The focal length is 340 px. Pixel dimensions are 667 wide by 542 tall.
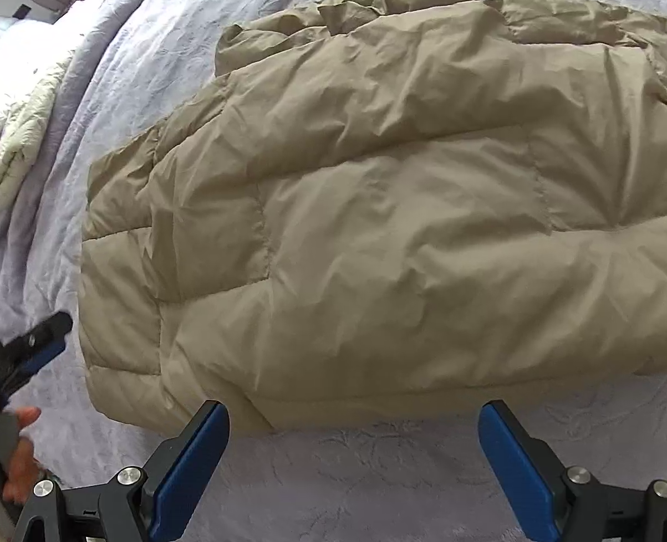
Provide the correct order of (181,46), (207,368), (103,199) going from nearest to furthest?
(207,368) < (103,199) < (181,46)

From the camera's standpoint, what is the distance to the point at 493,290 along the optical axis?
0.141 metres

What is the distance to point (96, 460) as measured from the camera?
318mm

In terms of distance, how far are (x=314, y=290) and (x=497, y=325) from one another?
0.090 meters

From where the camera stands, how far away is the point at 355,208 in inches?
6.61

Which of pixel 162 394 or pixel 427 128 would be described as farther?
pixel 162 394

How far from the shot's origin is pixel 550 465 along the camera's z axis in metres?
0.061

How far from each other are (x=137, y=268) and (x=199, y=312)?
83 millimetres

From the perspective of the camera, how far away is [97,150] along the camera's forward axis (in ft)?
1.362

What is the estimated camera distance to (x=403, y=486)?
0.188 meters

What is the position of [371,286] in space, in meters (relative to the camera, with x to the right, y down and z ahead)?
(0.018, 0.007, 0.158)

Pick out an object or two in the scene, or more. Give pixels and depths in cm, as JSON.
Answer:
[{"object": "tan jacket", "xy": [416, 211], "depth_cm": 15.8}, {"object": "bed", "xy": [416, 487], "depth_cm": 18.5}]

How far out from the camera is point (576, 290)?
12.9 cm

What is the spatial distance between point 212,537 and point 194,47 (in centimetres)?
56.8

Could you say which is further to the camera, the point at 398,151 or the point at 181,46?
the point at 181,46

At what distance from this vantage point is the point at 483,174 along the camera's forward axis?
0.152 meters

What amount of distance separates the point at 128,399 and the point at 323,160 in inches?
9.26

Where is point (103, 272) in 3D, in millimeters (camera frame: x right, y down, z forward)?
(-210, -5, 261)
